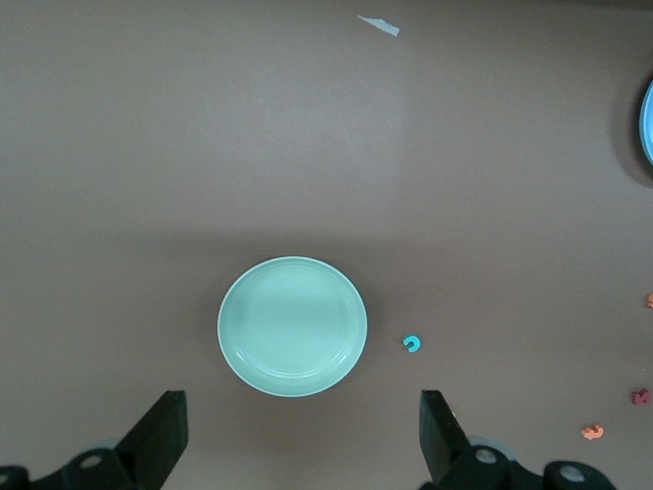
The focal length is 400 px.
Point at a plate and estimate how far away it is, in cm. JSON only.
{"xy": [293, 316], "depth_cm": 54.4}
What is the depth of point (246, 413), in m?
0.570
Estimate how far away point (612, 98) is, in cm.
52.9
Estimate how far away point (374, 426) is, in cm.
58.9
